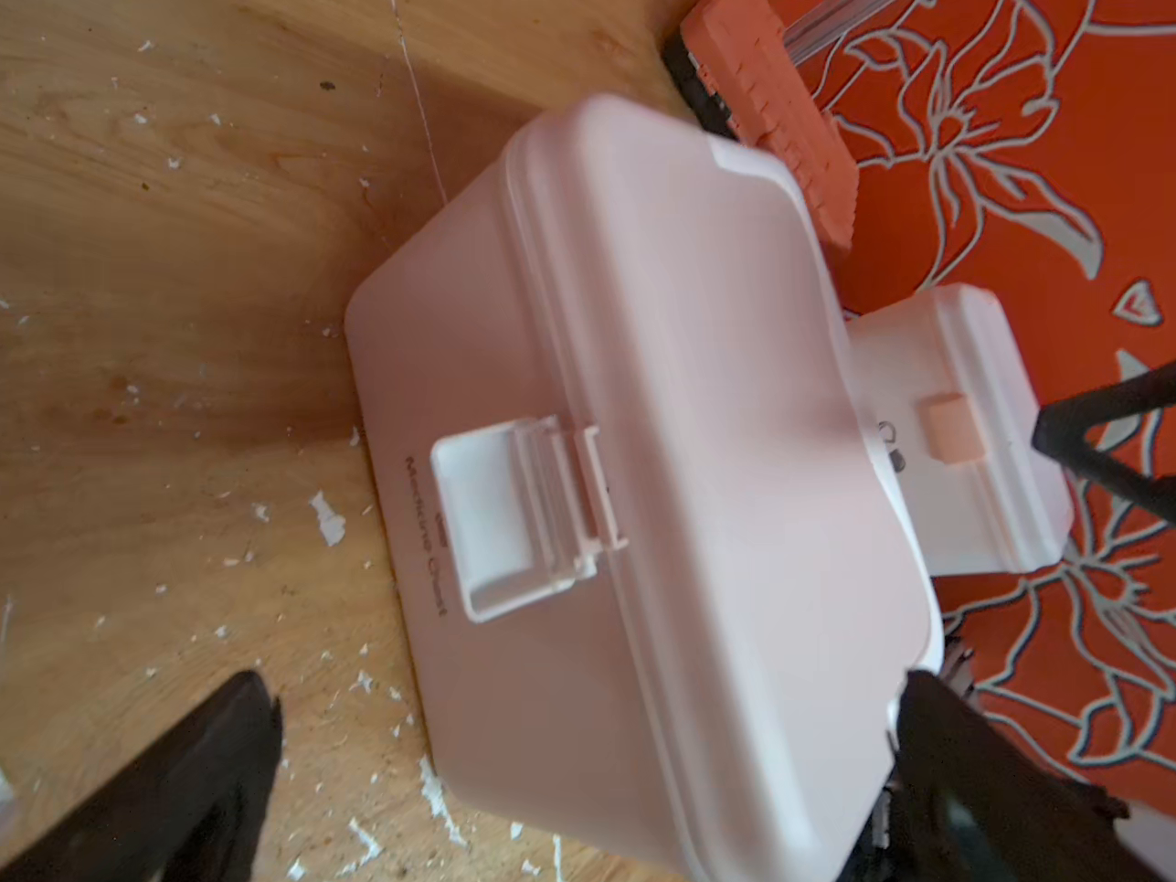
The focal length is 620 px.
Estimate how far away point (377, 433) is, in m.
0.24
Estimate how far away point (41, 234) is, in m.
0.21
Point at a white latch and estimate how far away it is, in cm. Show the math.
Location: (521, 475)
Endpoints: (448, 533), (608, 495)
Apparent span = √((608 − 448)² + (533 − 495)²) = 164 px
True span ≈ 4.3 cm
Depth = focal length × true span ÷ apparent span = 620 × 4.3 ÷ 164 = 16.3 cm
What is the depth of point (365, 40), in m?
0.32
